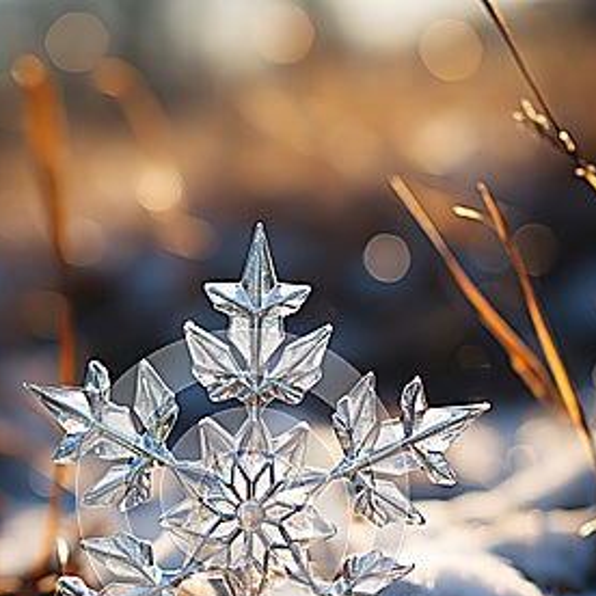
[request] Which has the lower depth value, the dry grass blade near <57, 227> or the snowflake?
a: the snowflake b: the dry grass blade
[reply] a
